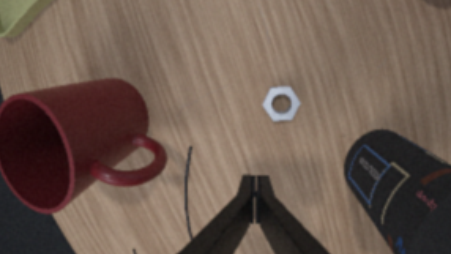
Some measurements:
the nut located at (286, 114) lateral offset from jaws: 2.4 centimetres to the right
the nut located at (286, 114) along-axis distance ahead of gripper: 6.1 centimetres
